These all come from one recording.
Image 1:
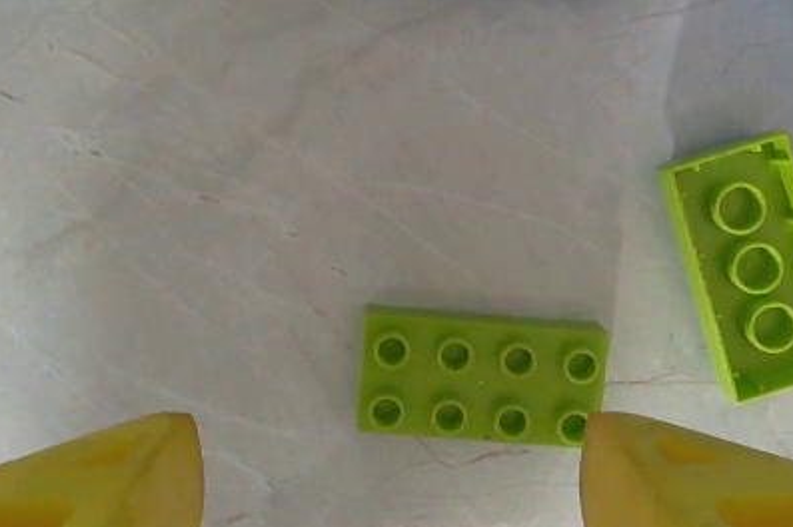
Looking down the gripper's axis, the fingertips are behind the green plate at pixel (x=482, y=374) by 88 millimetres.
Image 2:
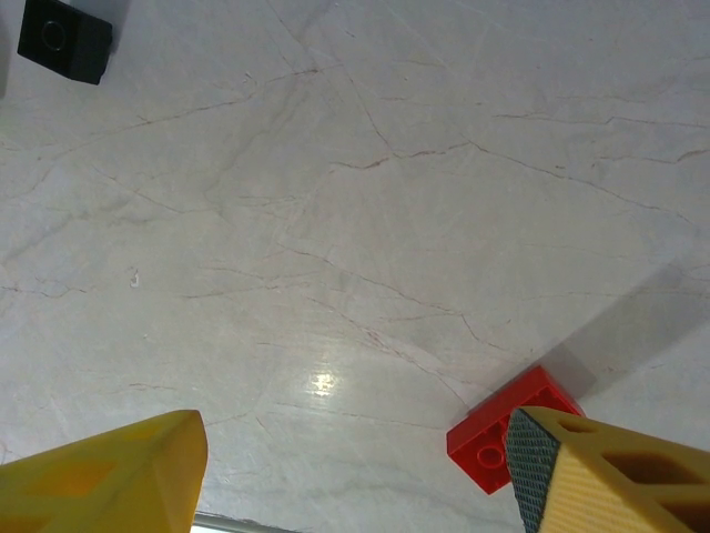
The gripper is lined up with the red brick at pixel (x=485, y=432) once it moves 66 millimetres to the right and 97 millimetres down.
